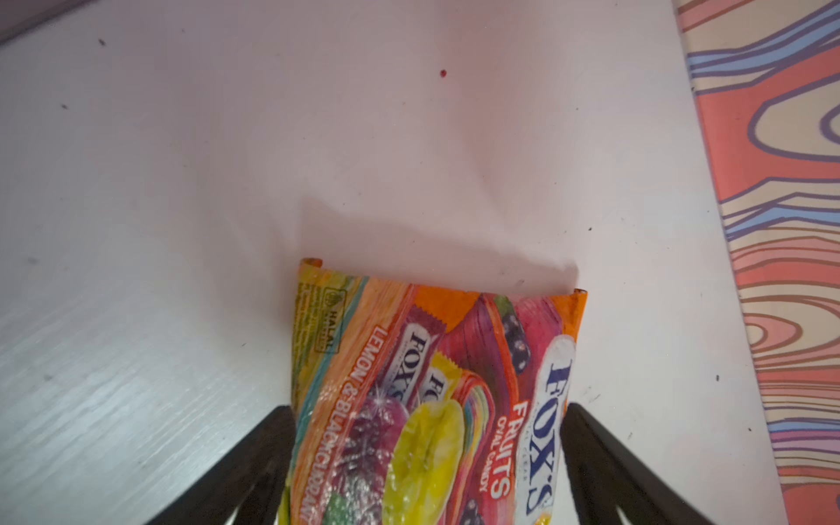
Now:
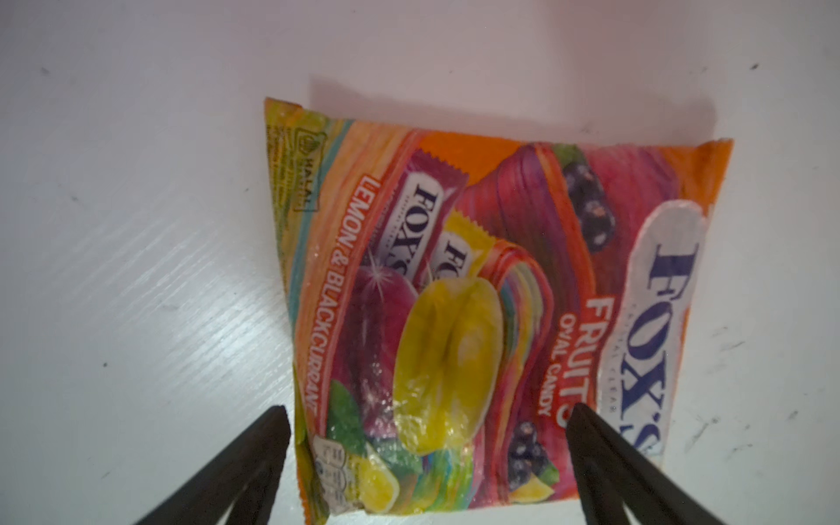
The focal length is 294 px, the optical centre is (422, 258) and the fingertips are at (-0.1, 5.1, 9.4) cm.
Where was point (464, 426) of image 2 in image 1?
[432, 513]
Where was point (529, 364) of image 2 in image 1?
[476, 456]
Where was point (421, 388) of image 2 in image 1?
[405, 488]
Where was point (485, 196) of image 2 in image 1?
[457, 340]
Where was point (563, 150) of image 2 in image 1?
[501, 303]
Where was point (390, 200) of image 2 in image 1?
[394, 345]
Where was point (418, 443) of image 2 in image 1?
out of view
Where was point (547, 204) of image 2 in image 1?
[493, 344]
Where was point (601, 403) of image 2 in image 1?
[518, 475]
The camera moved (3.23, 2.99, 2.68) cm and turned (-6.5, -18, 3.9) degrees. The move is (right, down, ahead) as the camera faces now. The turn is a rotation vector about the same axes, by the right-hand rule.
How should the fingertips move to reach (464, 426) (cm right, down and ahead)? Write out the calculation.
In image 1: (432, 513)
Lens distortion: small
Without the rotation = (432, 513) rotated by (6.5, 18, -3.9) degrees = (540, 470)
Shift in x = 540 − 464 = 76 px
Pixels from centre = 540 − 422 = 118 px
Depth = (focal length × move right − pixels from centre × move ahead) / shift = (294 × 3.23 − 118 × 2.68) / 76 = (949.62 − 316.24) / 76 = 633.38 / 76 = 8.3 cm
Right of the camera ≈ 1.2 cm
Down from the camera ≈ 4.5 cm
Offset = (right, down, depth) − fingertips = (1.2, 4.5, 8.3) − (-0.1, 5.1, 9.4) = (1.3, -0.6, -1.1) cm
Between the fingers? maybe
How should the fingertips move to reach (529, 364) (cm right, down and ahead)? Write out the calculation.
In image 1: (476, 456)
Lens distortion: small, but non-square pixels can throw off triangulation
Estimated depth ≈ 8.8 cm
Right of the camera ≈ 3.2 cm
Down from the camera ≈ 3.0 cm
Offset = (right, down, depth) − fingertips = (3.2, 3.0, 8.8) − (-0.1, 5.1, 9.4) = (3.3, -2.1, -0.6) cm
Between the fingers? no
